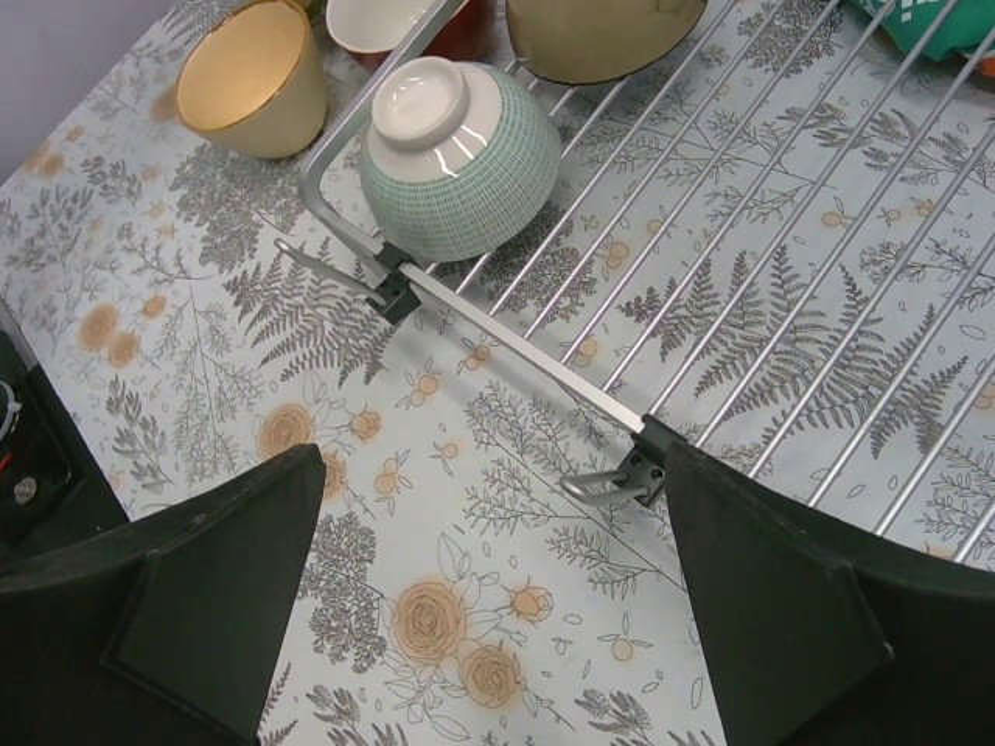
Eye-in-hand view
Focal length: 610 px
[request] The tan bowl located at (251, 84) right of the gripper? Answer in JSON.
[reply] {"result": false}
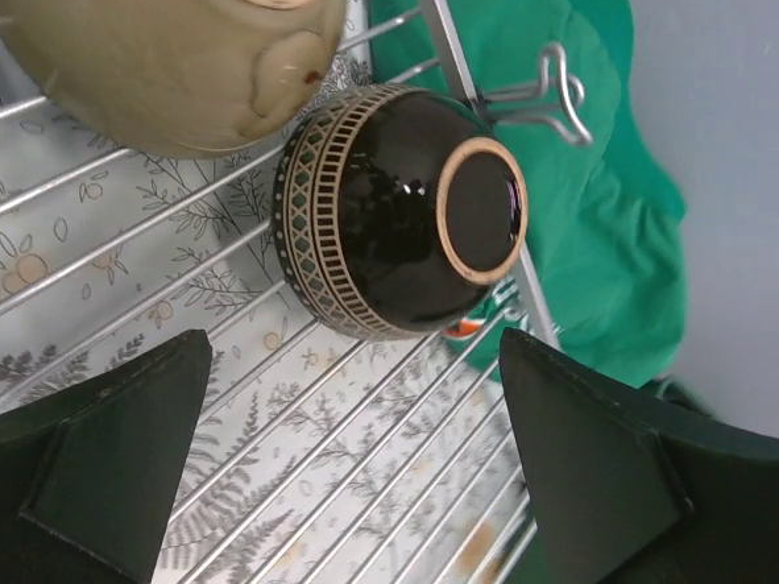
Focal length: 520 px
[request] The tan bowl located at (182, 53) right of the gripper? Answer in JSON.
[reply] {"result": false}
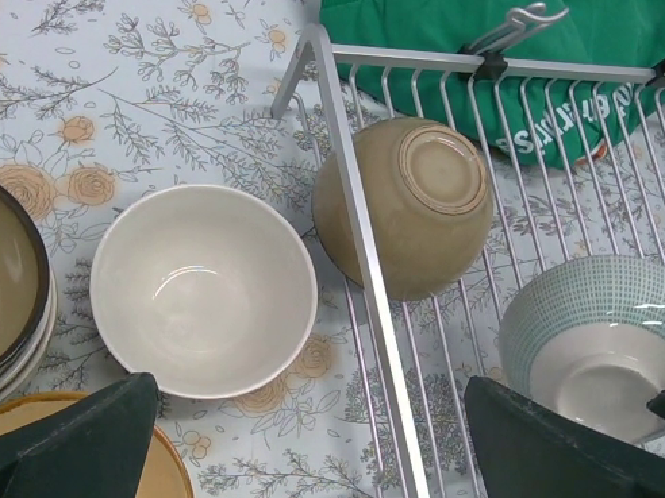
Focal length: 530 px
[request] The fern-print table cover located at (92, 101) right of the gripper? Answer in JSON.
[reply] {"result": false}
